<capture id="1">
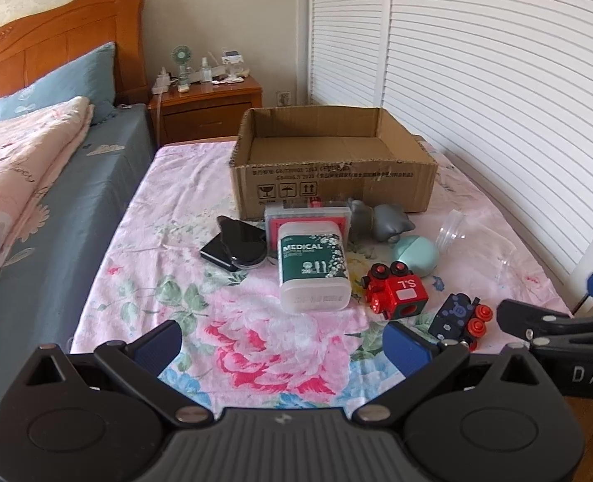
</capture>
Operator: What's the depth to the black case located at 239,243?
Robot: 32.3 centimeters
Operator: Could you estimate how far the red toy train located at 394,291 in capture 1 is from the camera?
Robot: 26.5 centimeters
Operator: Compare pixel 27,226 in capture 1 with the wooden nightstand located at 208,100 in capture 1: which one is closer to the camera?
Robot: pixel 27,226 in capture 1
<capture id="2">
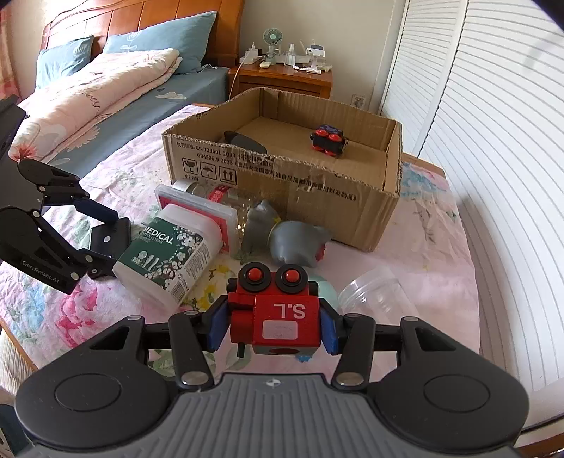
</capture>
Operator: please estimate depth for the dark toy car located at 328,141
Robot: 35.5 centimeters
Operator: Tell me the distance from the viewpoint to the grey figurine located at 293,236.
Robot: 21.8 centimeters
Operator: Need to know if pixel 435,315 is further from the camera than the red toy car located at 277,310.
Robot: yes
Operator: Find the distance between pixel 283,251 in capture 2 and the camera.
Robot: 21.4 centimeters
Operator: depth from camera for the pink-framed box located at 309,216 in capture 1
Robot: 31.1 centimeters
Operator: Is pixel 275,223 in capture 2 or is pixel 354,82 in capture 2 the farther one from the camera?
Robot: pixel 354,82 in capture 2
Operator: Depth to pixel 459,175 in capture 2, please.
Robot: 49.1 centimeters
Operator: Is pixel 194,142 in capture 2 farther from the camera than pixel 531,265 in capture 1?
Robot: no
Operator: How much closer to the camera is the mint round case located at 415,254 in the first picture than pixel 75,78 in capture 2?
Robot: 38.7 centimeters
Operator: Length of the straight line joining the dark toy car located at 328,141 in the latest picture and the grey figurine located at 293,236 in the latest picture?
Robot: 20.6 centimeters
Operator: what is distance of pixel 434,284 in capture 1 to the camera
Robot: 30.4 centimeters
